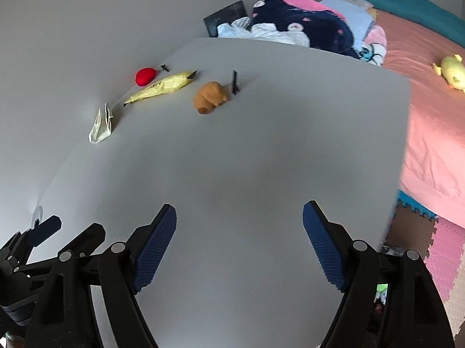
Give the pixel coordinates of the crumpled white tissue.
(x=101, y=128)
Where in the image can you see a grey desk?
(x=239, y=169)
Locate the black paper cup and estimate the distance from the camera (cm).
No black paper cup visible.
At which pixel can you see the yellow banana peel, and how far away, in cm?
(x=161, y=87), 31.8 cm
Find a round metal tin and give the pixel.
Not in the image.
